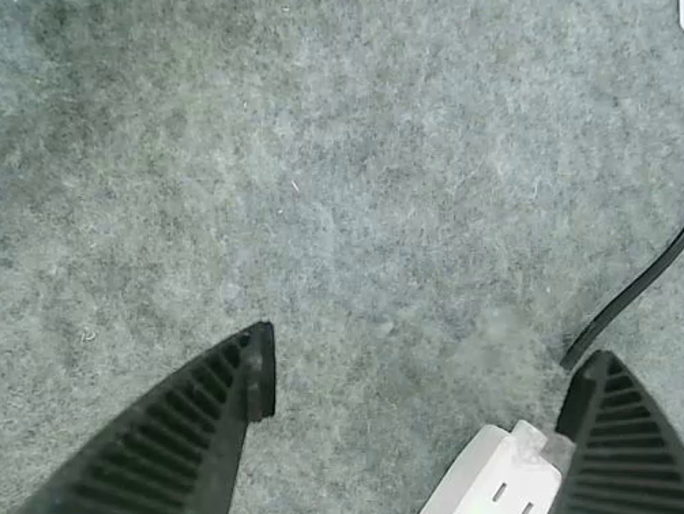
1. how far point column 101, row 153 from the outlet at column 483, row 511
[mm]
169 mm
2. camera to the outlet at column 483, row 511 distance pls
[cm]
20.6 cm
